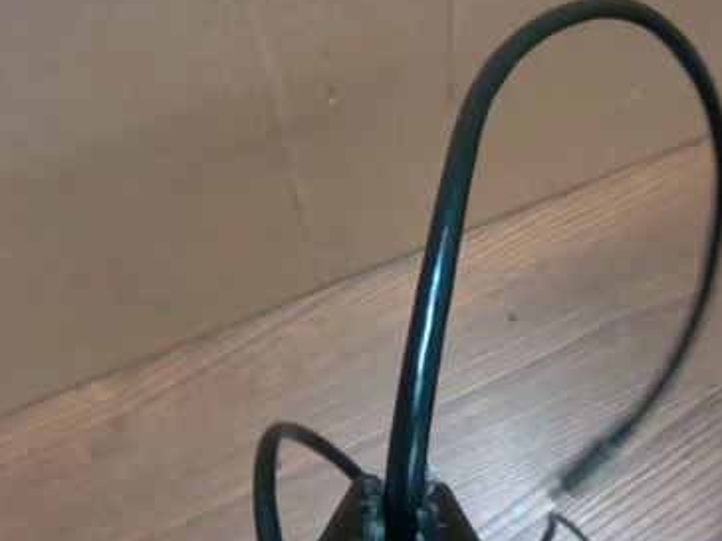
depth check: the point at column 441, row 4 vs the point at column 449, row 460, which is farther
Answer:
The point at column 449, row 460.
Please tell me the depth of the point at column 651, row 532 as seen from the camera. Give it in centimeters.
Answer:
Around 49.5cm.
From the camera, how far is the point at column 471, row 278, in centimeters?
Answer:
Around 64.7cm.
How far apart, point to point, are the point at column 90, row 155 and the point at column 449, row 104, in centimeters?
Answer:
Around 27.6cm.
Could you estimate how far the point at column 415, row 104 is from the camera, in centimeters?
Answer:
Around 52.3cm.
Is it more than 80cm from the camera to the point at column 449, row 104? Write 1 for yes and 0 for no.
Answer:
0
